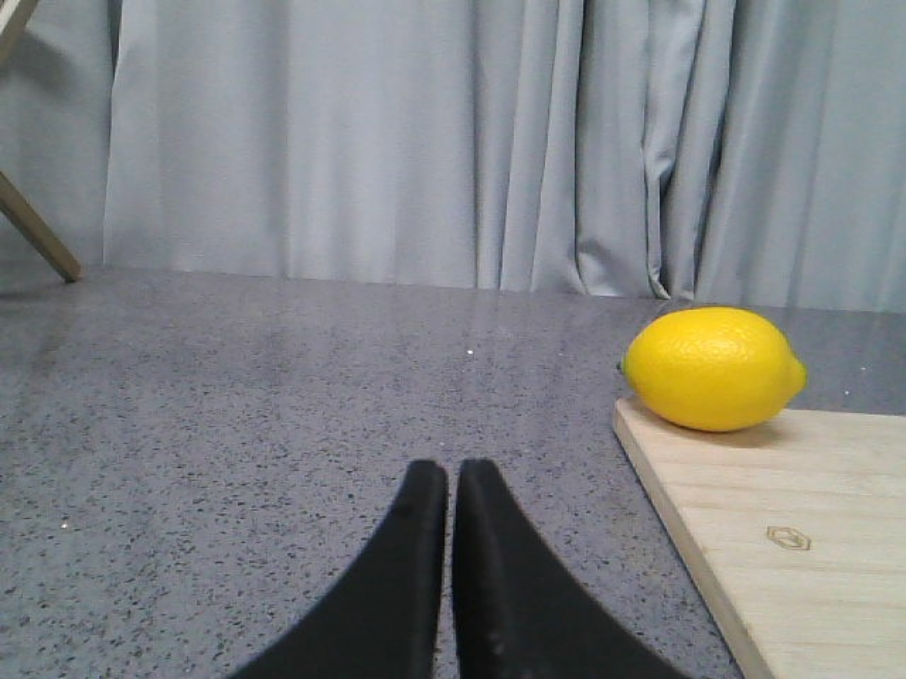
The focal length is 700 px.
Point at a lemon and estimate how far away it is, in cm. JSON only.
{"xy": [715, 368], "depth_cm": 34.6}
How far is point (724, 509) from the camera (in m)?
0.30
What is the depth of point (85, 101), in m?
0.65
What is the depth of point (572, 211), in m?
0.71
